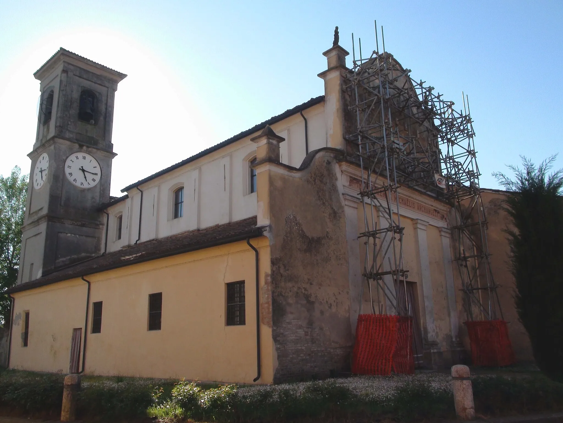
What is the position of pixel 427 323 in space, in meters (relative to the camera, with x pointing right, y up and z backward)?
(5.11, -3.90, -17.06)

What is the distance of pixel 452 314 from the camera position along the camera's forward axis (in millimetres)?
18781

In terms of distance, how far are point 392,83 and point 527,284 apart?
910 cm

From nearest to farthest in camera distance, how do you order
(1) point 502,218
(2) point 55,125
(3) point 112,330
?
(3) point 112,330 < (1) point 502,218 < (2) point 55,125

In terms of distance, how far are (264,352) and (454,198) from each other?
12.3m

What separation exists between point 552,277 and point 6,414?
11.7 meters

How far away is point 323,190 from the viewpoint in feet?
45.4

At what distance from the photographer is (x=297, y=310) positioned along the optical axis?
12.0 metres

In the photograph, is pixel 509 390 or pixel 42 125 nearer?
pixel 509 390

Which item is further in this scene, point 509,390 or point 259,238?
point 259,238

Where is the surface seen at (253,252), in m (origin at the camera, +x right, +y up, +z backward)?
(-0.71, -1.03, -12.23)

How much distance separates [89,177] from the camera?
25.9m

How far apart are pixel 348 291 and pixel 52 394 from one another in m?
7.71

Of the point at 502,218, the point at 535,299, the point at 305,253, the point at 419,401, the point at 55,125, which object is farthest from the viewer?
the point at 55,125

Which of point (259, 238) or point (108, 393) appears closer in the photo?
point (108, 393)

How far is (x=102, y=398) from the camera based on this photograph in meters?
8.87

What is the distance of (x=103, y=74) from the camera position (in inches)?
1063

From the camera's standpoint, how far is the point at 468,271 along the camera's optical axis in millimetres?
20031

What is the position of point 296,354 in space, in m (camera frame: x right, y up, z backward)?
(0.36, -3.41, -11.67)

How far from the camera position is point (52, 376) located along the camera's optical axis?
1261 centimetres

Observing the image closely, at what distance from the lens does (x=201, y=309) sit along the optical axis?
1332 centimetres

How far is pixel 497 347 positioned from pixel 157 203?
49.6 feet

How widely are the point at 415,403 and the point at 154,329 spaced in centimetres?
923
